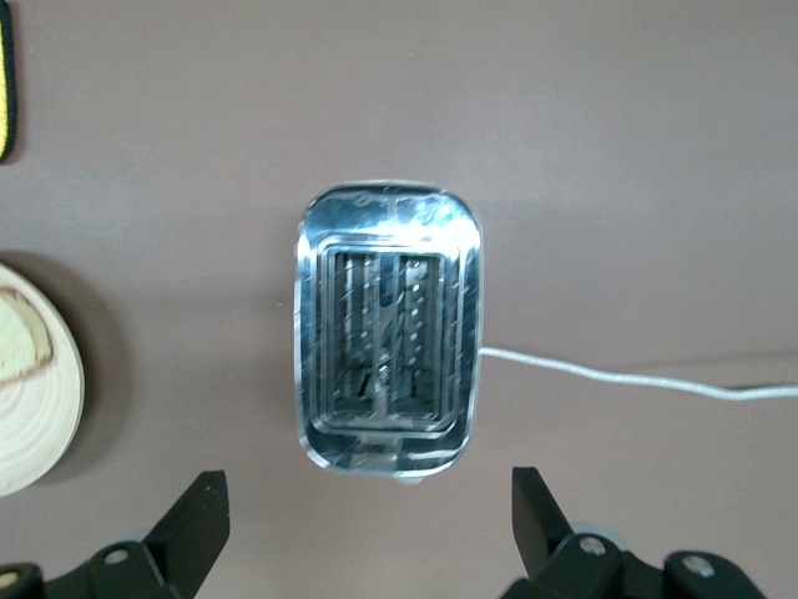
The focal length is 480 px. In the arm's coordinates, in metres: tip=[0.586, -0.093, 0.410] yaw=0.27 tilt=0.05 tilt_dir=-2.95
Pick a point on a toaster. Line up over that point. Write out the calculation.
Toaster: pixel (389, 327)
Where the gripper would land: (401, 339)
Gap right in the image ≈ -0.009 m
Gap up in the image ≈ 0.011 m
Image right, in the arm's axes = (cos(yaw), sin(yaw)) = (cos(0.27), sin(0.27)) = (0.964, 0.267)
Image up, in the arm's axes = (-sin(yaw), cos(yaw)) = (-0.267, 0.964)
Move = gap right × image right + gap up × image up = -0.009 × (0.964, 0.267) + 0.011 × (-0.267, 0.964) = (-0.012, 0.008) m
New position = tip + move = (0.586, -0.093) + (-0.012, 0.008) = (0.574, -0.085) m
Distance to move = √((-0.012)² + 0.008²) = 0.014 m
Lined up before the move (within 0.02 m)? 0.014 < 0.02, so yes
